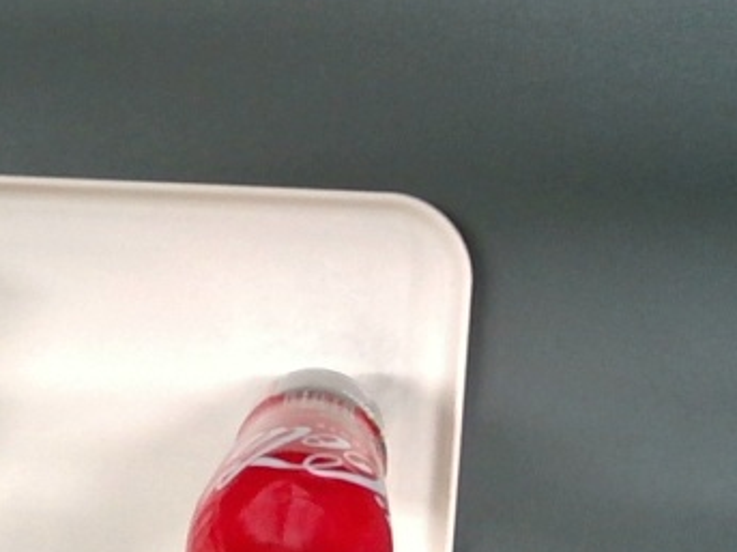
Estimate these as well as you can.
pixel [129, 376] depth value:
344 mm
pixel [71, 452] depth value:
343 mm
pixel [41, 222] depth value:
345 mm
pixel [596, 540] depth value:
345 mm
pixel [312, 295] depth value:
345 mm
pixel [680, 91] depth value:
349 mm
